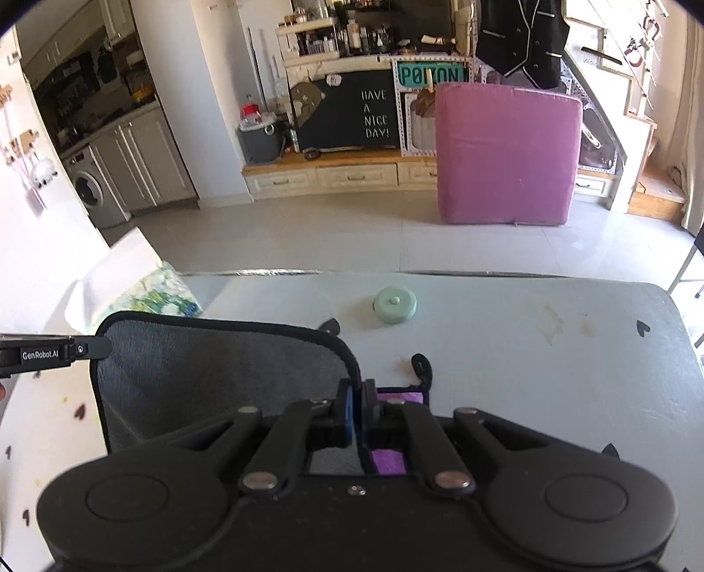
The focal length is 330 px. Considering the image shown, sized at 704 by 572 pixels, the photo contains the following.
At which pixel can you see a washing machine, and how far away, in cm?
[89,192], 196.5 cm

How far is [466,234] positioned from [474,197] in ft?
0.638

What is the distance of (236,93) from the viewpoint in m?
1.642

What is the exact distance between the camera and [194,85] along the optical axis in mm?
1398

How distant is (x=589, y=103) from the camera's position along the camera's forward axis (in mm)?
1163

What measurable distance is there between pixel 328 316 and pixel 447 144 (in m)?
1.297

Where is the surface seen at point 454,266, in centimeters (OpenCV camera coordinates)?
(43.1, -17.2, 143.3)

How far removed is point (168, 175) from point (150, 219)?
467mm

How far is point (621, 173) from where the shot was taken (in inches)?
55.43

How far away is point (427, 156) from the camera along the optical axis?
165.7 cm

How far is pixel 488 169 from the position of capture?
4.537ft

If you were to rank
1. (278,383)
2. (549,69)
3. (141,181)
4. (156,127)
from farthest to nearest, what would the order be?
1. (141,181)
2. (156,127)
3. (549,69)
4. (278,383)

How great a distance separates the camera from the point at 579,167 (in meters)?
1.503

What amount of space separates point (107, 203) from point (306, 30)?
214.0cm

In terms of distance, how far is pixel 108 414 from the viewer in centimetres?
20.8

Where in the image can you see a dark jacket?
(521, 34)

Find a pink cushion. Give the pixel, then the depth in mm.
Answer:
(505, 154), 1317 mm

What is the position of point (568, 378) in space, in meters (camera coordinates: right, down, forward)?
(0.225, 0.079, 0.294)

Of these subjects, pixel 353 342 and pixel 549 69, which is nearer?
pixel 353 342

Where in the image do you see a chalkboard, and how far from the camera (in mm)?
(352, 112), 1581 mm

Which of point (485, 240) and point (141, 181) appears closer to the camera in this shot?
point (485, 240)
